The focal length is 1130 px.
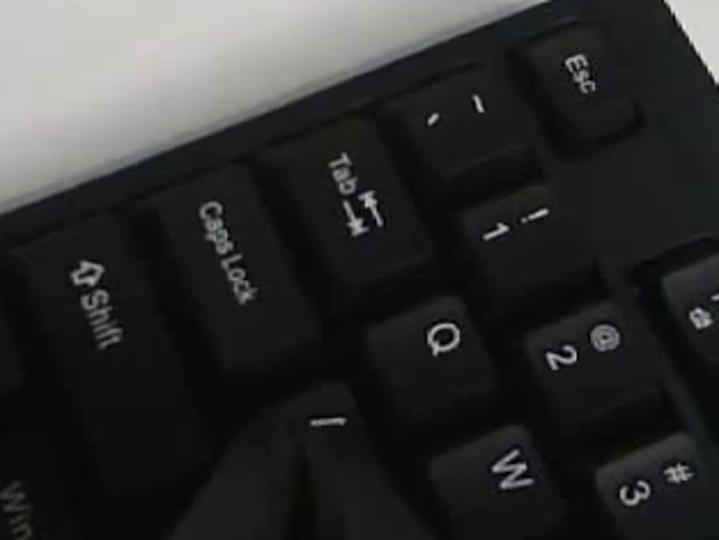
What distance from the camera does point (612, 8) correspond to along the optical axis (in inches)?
6.71

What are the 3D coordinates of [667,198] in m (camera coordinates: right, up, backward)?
(0.042, 0.010, -0.160)

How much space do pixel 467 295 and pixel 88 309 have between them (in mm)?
50

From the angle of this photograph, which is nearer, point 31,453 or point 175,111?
point 31,453

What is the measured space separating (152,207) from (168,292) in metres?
0.013

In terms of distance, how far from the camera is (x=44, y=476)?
0.140 metres

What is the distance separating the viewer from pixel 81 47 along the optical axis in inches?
6.89

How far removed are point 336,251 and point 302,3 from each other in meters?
0.050

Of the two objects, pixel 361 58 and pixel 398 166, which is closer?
pixel 398 166

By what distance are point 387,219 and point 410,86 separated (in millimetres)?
22

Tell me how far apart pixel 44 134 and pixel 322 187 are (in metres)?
0.046

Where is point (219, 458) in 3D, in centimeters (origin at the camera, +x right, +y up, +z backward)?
(-1.8, -2.4, -14.2)

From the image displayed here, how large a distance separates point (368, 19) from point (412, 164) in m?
0.035

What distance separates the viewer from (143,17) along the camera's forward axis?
17.8 cm

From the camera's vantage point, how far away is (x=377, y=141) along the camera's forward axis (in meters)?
0.158

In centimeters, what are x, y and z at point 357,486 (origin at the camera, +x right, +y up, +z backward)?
(0.0, -1.9, -10.0)

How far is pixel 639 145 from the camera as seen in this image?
0.533 feet

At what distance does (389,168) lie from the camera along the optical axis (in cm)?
15.7

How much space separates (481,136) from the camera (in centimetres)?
15.9

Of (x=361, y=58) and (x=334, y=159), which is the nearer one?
(x=334, y=159)

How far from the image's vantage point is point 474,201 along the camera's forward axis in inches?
6.15
